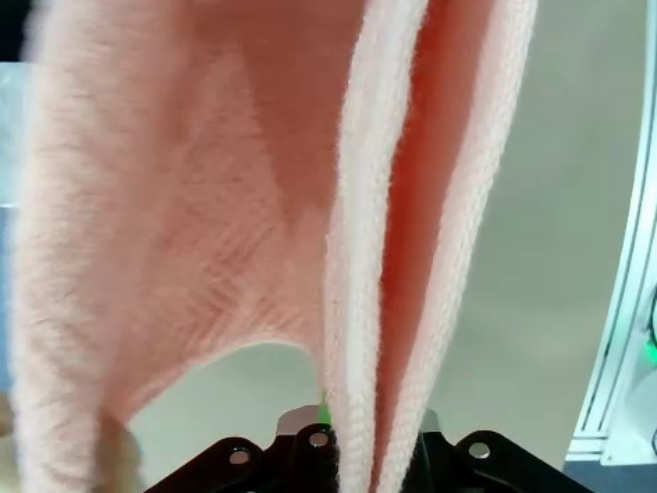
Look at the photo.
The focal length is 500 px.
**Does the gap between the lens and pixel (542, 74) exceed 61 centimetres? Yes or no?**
No

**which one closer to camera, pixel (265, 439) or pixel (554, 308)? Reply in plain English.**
Pixel (554, 308) is closest.

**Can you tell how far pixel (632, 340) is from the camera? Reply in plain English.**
Around 63.9 centimetres.

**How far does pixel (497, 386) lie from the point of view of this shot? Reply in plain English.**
The depth is 53.4 centimetres.

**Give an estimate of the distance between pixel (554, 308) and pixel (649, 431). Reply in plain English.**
That's roughly 30.1 centimetres.

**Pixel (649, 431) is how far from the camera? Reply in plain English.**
Pixel (649, 431) sits about 58.5 centimetres away.

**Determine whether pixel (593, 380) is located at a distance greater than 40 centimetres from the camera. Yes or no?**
Yes

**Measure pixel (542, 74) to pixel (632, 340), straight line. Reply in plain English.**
I'd say 43.4 centimetres.

